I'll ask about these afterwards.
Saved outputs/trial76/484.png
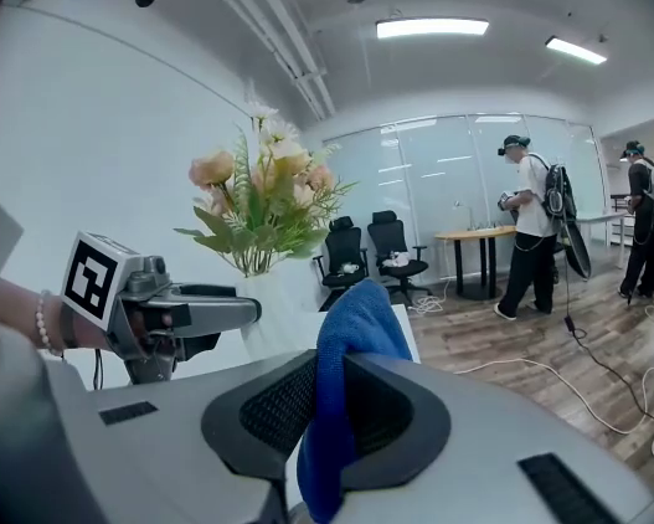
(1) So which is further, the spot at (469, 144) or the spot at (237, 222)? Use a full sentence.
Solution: Depth comparison of the spot at (469, 144) and the spot at (237, 222): the farther is the spot at (469, 144).
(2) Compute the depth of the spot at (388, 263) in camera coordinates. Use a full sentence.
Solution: The depth of the spot at (388, 263) is 2.25 m.
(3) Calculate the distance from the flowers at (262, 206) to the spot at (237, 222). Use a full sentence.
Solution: The flowers at (262, 206) and the spot at (237, 222) sit about 0.03 m from each other.
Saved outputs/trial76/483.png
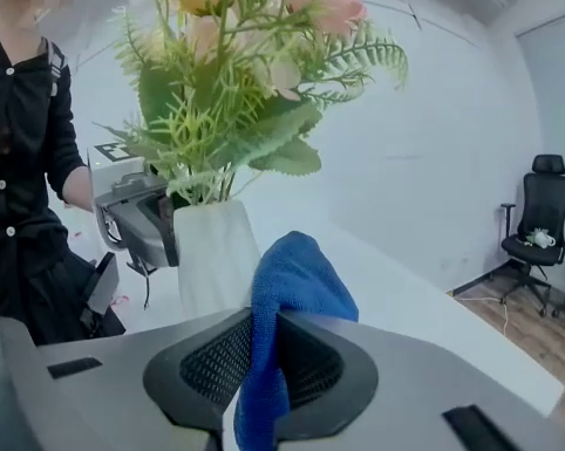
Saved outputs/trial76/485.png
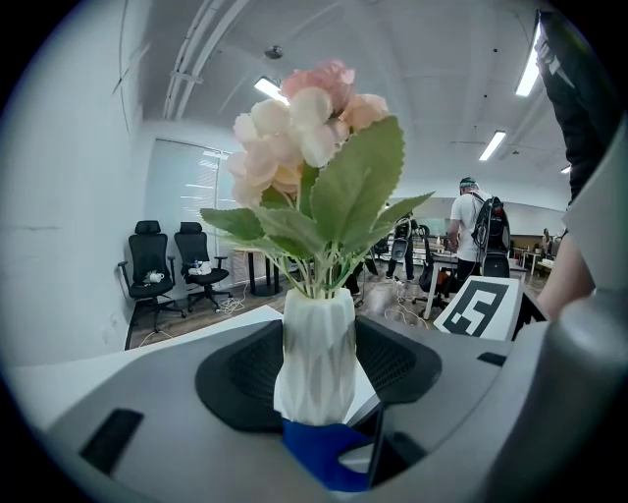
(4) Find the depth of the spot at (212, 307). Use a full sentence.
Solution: The spot at (212, 307) has a depth from the camera of 1.65 m.
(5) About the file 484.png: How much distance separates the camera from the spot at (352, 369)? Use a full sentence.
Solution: The spot at (352, 369) has a depth from the camera of 0.10 m.
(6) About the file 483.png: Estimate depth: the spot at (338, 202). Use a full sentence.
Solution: The spot at (338, 202) is at a depth of 0.88 m.
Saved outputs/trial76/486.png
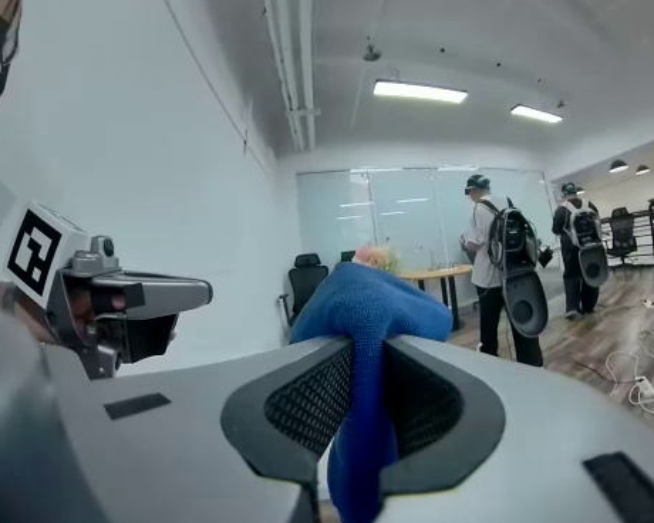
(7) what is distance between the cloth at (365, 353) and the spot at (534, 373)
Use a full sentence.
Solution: As the crow flies, the cloth at (365, 353) to the spot at (534, 373) is 0.08 m.
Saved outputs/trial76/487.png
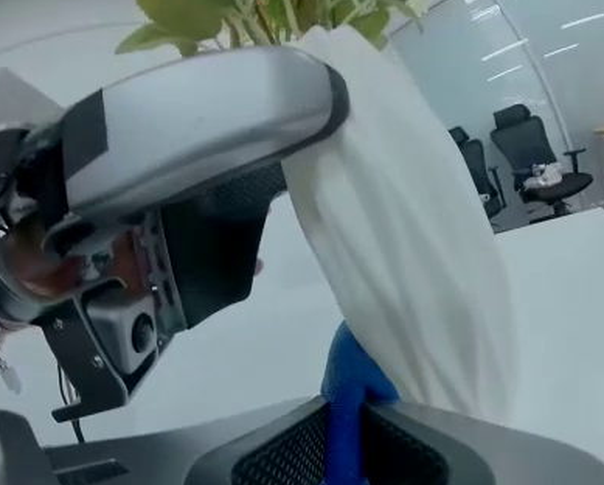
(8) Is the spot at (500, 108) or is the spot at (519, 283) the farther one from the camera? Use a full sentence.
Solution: Of the spot at (500, 108) and the spot at (519, 283), the more remote from the camera is the spot at (500, 108).
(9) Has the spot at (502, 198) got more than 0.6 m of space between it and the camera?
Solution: yep
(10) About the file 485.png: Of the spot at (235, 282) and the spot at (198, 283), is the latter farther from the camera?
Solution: nope
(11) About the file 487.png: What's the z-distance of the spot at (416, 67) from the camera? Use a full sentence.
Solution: From where the picture was taken, the spot at (416, 67) is about 1.94 m away.
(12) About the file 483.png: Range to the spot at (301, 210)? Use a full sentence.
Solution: As far as I can tell, the spot at (301, 210) is 0.87 m from the camera.
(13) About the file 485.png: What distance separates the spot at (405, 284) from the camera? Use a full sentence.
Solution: Along the camera's viewing axis, the spot at (405, 284) is 2.69 m out.
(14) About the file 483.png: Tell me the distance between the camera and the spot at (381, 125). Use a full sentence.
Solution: The photo places the spot at (381, 125) at a depth of 0.82 m.
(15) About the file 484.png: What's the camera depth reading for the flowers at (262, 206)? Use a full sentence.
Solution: The flowers at (262, 206) have a depth from the camera of 0.17 m.
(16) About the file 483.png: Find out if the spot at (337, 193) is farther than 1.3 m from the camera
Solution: nope
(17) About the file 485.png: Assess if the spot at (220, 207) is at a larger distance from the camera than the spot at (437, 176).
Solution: nope
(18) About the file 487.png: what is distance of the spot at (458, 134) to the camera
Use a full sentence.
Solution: Relative to the camera, the spot at (458, 134) sits at a depth of 1.81 m.
